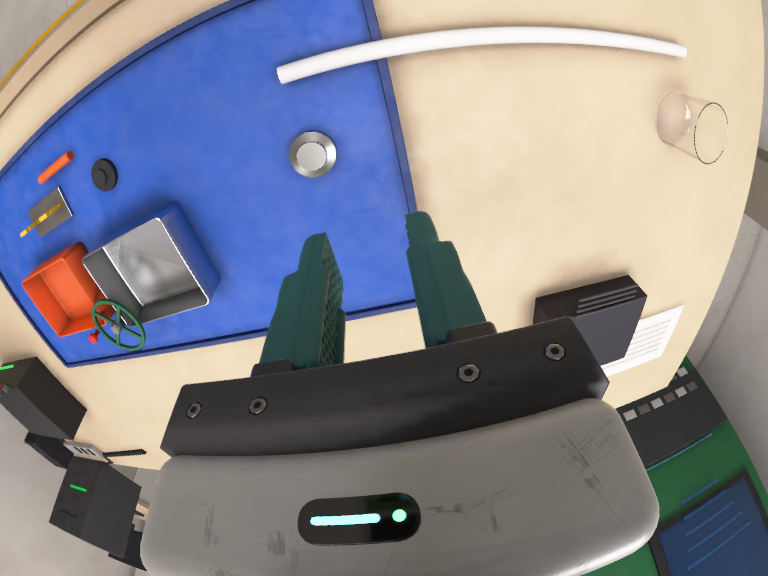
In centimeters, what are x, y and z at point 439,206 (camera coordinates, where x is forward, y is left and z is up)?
(46.1, -7.8, 11.4)

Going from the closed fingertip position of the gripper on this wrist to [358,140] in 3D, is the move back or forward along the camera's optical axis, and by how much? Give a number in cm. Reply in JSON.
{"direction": "forward", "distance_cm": 23.3}

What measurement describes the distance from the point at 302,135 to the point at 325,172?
5.5 centimetres

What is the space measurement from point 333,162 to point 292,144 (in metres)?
0.055

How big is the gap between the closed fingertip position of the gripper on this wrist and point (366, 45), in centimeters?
28.7

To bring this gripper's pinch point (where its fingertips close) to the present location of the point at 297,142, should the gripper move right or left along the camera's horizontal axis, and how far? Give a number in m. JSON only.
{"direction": "left", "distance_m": 0.098}

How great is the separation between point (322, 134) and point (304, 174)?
0.183 feet

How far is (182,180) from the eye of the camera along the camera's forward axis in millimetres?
392

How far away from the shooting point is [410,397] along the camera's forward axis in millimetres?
59

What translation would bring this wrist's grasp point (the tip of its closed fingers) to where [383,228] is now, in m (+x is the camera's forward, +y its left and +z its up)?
(0.308, -0.005, 0.064)

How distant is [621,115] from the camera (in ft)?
1.225

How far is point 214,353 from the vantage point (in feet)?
2.018

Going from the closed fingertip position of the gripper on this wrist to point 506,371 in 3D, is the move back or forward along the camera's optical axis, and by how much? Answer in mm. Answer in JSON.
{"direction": "back", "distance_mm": 94}

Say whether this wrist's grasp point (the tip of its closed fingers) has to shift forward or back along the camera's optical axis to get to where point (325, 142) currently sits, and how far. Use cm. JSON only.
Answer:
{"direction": "forward", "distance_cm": 22.0}

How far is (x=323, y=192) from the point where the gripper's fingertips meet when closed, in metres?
0.300

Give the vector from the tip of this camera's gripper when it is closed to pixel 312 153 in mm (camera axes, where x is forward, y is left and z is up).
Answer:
(221, 80, 142)

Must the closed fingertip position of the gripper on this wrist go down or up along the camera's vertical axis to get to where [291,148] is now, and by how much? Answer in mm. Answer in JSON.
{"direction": "up", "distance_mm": 151}

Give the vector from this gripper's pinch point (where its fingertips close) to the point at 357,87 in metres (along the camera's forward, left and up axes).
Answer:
(0.193, 0.025, 0.216)

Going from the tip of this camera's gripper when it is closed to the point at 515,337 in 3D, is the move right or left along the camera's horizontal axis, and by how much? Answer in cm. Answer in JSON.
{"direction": "right", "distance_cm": 3.2}

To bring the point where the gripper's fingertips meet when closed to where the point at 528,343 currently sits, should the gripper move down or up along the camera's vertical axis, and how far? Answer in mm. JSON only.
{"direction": "down", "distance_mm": 29}
